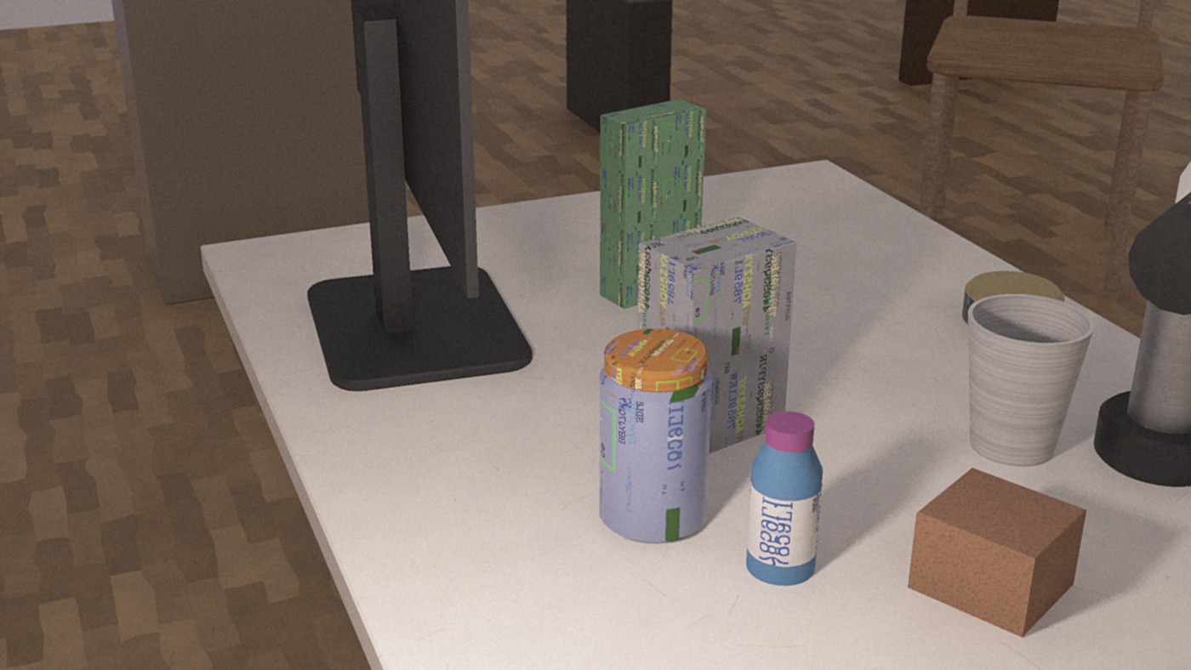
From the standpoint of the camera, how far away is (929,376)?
1180 millimetres

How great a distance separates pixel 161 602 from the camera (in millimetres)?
1946

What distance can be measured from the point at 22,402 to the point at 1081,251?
216.8 cm

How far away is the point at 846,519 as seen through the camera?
3.228 ft

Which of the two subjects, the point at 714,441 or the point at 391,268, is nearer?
the point at 714,441

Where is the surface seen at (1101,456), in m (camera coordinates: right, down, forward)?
(0.373, 0.089, 1.051)

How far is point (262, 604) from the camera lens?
6.375 feet

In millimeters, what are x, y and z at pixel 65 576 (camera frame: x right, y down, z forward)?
(-743, 339, 2000)

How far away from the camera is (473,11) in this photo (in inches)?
204.57

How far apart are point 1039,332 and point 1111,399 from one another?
0.241ft

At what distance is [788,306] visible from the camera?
41.58 inches

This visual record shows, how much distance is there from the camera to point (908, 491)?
1.017 m

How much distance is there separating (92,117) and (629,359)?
11.307ft

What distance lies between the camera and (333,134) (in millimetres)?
2825

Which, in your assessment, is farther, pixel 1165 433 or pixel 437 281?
pixel 437 281

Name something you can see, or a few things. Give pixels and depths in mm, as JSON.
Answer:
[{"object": "box", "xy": [728, 313], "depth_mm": 1022}, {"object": "bottle", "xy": [784, 502], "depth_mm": 886}]

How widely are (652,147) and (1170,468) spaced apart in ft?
1.647

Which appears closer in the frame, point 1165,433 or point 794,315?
point 1165,433
